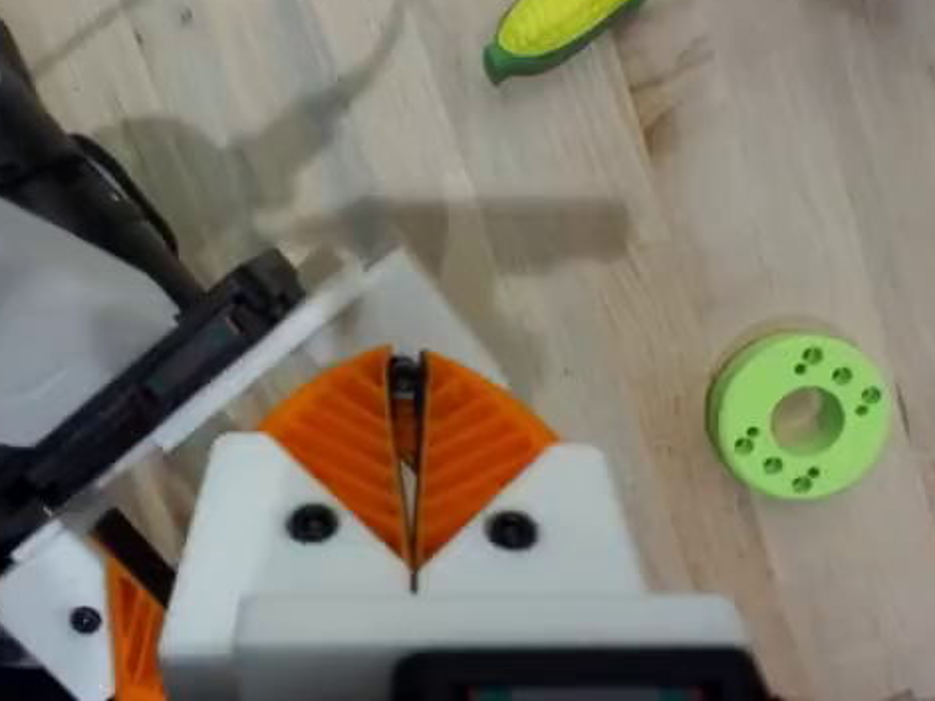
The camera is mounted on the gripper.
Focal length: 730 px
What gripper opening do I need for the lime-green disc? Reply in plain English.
Looks like 90 millimeters.

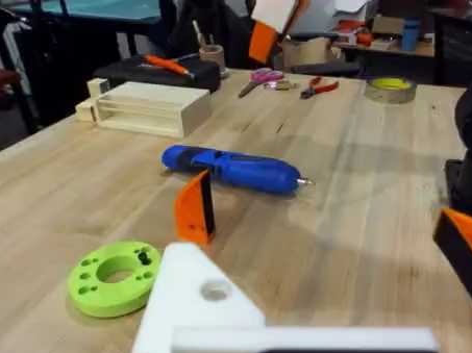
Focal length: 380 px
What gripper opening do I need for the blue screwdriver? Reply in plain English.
Looks like 42 millimeters.

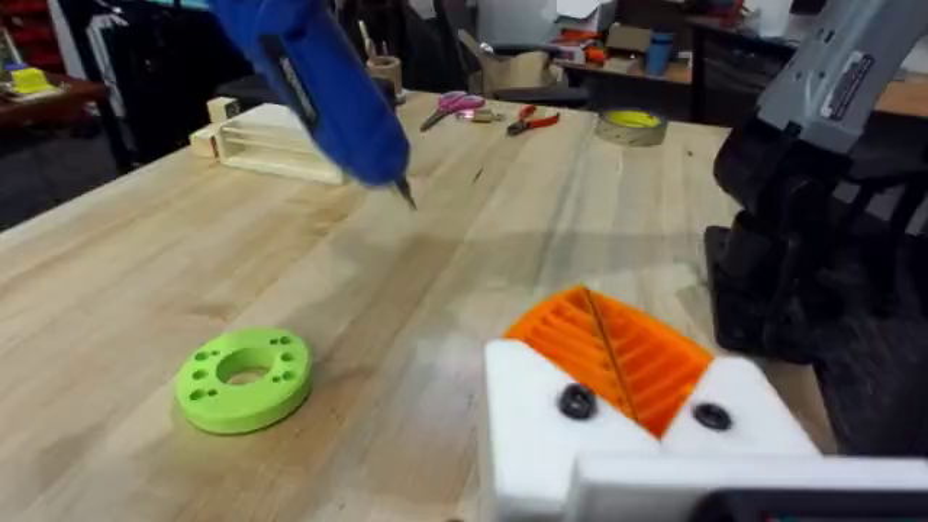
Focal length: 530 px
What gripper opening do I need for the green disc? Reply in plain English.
Looks like 87 millimeters.

